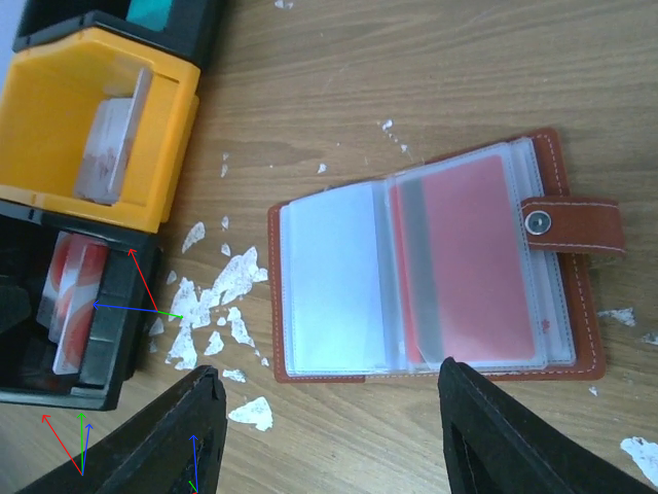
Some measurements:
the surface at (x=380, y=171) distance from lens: 21.7 centimetres
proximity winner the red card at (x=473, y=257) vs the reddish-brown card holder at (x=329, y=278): The red card
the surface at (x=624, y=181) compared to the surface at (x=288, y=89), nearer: The surface at (x=624, y=181)
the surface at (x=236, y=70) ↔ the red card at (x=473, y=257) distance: 22.5 centimetres
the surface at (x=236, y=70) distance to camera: 29.6 centimetres
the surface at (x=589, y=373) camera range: 14.9 centimetres
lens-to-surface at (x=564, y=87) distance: 17.5 centimetres
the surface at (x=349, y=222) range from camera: 20.9 centimetres
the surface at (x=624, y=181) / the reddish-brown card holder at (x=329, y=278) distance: 13.5 centimetres
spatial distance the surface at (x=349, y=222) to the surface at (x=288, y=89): 11.4 centimetres
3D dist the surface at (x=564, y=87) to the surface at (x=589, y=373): 12.0 centimetres
